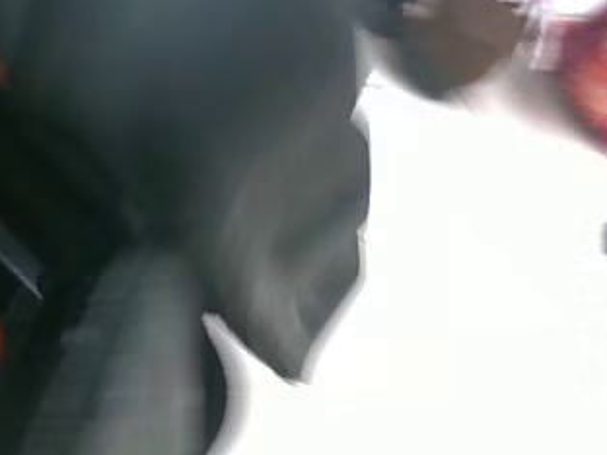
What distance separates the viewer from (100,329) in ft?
0.229

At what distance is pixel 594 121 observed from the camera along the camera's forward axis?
44.9 cm

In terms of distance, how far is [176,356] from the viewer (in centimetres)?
7.9

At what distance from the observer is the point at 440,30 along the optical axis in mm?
397

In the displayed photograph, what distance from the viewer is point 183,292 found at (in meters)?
0.083

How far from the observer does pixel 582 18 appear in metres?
0.433
